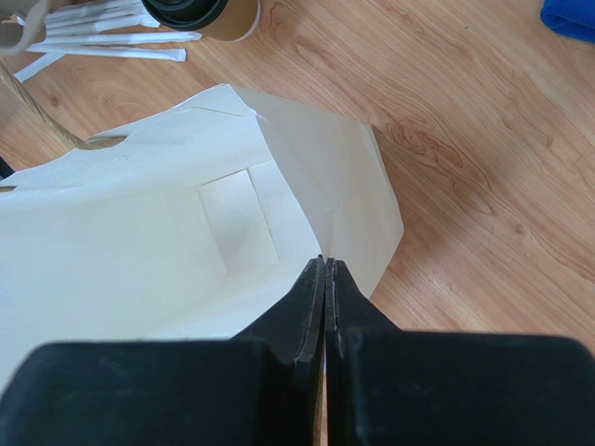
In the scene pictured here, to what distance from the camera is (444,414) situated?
1.15 inches

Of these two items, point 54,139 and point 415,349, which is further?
point 54,139

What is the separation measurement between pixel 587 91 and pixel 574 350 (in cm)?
39.7

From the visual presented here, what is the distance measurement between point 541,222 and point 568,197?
3.1cm

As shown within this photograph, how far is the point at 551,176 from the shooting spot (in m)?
0.348

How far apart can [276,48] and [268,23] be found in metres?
0.026

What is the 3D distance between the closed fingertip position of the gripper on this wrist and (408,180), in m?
0.266

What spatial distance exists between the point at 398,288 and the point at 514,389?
0.392 metres

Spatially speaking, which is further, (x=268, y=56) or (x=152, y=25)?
(x=152, y=25)

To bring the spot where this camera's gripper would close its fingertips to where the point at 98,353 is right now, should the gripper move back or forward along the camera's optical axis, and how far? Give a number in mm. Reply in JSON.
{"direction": "back", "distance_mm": 114}

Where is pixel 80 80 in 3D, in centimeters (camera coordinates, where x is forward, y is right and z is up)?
(49.5, -25.9, 17.1)

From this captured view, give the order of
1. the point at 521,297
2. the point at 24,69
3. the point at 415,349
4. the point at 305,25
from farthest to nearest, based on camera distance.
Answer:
the point at 24,69 → the point at 305,25 → the point at 521,297 → the point at 415,349

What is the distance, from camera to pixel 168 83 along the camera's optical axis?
0.458 meters

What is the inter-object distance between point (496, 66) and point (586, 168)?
0.401 feet

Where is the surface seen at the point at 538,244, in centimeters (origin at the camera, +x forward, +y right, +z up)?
(35.9, 22.7, -2.1)

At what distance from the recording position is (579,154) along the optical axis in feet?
1.109

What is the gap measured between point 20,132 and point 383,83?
0.467 meters

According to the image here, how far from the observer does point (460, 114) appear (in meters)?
0.366

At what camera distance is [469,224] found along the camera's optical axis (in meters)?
0.377

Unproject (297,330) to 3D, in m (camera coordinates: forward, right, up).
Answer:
(0.081, 0.000, -0.022)

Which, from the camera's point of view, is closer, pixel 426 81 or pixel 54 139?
pixel 426 81

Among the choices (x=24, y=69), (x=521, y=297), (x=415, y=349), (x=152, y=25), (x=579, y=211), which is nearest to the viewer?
(x=415, y=349)

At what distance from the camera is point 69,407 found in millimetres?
32

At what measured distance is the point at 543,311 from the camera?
36.5 cm

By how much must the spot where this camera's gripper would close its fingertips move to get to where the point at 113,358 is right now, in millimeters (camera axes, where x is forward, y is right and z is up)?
(-115, -25, 5)

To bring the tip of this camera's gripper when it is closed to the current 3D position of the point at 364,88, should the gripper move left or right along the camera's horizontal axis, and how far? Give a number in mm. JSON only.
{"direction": "right", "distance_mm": 57}

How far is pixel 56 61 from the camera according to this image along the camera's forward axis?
50.2 centimetres
